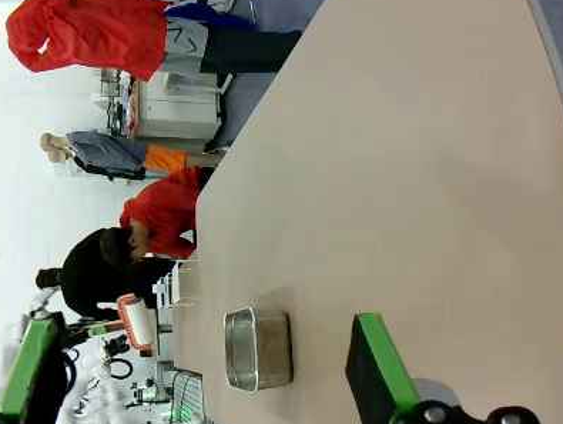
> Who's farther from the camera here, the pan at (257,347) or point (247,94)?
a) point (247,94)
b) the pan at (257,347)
a
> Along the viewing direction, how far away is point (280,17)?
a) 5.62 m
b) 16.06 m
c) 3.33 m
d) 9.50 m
c
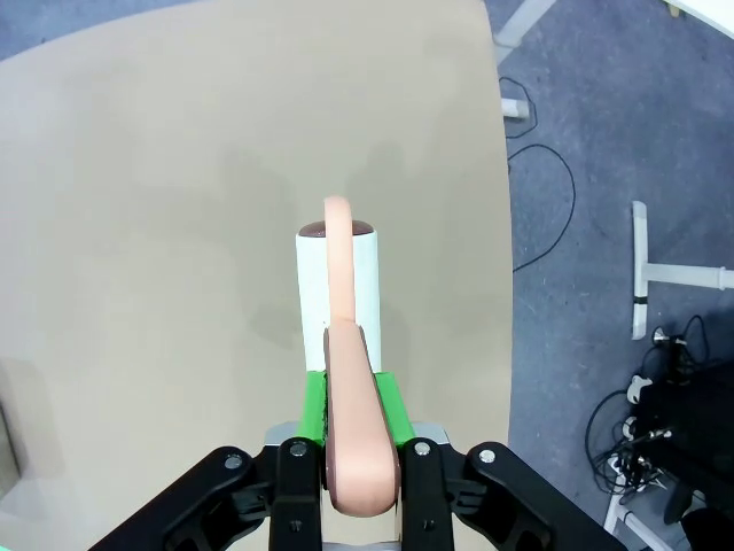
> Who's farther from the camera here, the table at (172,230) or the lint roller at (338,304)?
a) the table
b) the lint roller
a
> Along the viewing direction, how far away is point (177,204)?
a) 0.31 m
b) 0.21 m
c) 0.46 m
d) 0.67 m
a
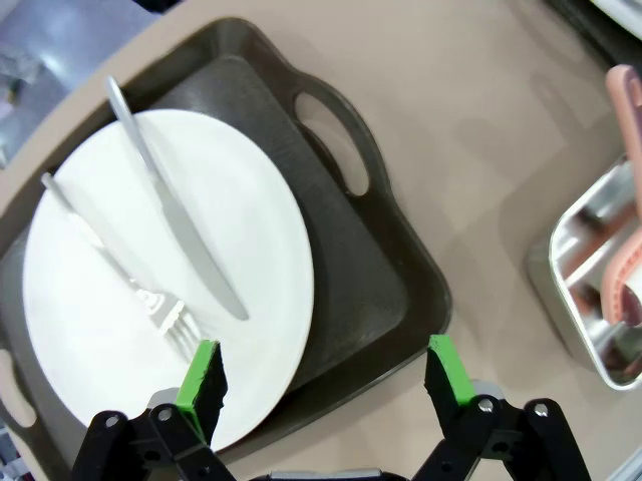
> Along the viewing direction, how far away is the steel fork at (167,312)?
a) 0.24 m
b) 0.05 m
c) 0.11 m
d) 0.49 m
a
